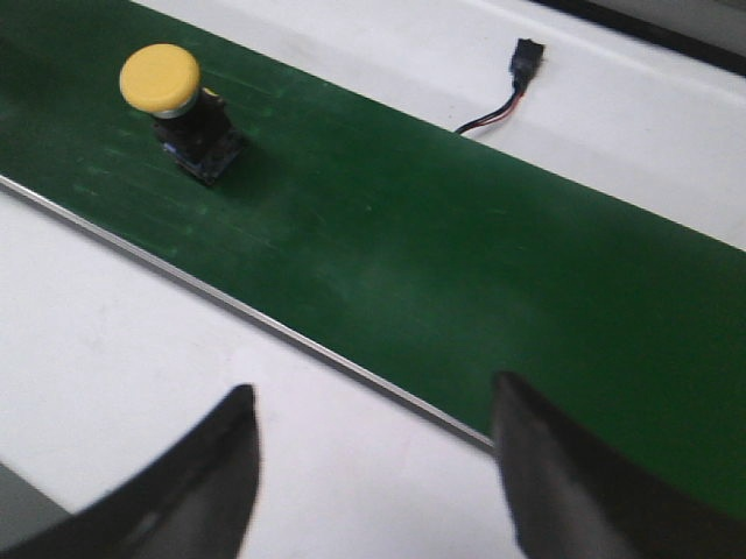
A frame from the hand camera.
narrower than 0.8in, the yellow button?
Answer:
no
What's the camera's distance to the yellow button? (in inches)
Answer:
10.0in
